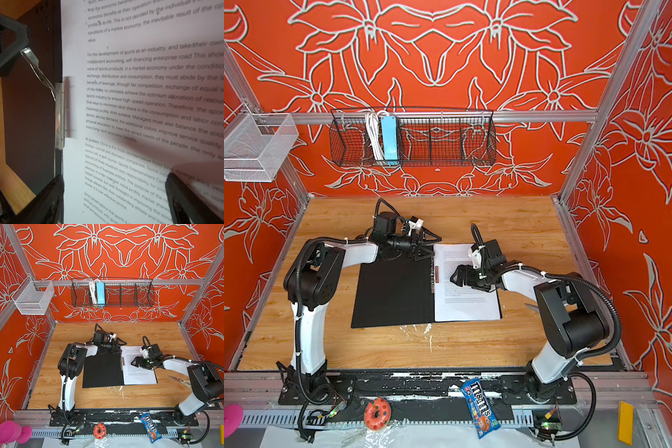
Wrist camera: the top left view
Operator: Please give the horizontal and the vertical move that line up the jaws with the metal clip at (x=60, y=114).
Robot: Needs 0.069 m to the left and 0.009 m up to point at the metal clip at (x=60, y=114).
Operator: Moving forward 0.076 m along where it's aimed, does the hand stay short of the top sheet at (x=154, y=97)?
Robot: no
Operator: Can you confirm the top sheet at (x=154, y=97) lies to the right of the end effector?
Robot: yes
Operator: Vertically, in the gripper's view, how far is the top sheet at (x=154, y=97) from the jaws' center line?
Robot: Estimate: 0.050 m up.
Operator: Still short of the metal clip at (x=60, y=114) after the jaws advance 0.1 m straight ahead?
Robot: no
